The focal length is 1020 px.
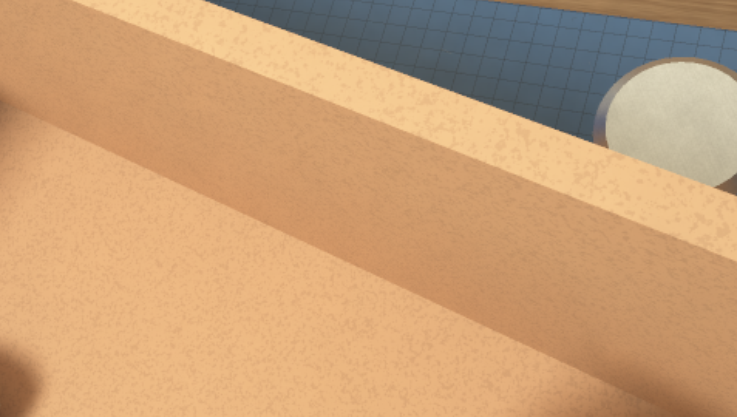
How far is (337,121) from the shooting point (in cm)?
27.3

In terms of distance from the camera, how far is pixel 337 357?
0.464m

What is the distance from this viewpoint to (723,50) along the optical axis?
47.4 centimetres

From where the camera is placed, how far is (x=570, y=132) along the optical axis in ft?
1.568

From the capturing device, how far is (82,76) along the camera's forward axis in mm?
386

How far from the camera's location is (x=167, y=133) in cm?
40.7

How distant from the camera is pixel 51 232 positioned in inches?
20.63

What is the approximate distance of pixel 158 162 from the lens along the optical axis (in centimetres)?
48.7

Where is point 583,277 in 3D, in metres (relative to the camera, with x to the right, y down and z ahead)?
(0.061, 0.020, 0.295)

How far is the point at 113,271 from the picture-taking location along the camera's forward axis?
0.507 meters
